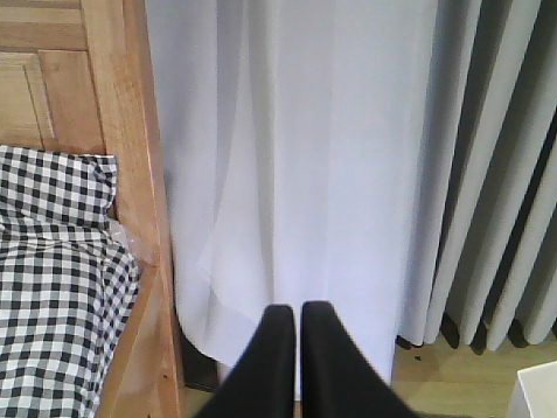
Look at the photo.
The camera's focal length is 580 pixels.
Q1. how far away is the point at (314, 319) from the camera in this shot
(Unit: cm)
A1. 10.8 centimeters or so.

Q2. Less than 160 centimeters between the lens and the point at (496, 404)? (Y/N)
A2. Y

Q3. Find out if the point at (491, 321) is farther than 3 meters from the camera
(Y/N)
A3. N

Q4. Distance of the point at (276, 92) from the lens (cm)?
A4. Somewhere near 81.4 centimeters.

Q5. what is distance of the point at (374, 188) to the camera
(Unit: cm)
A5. 93.7 centimeters from the camera.

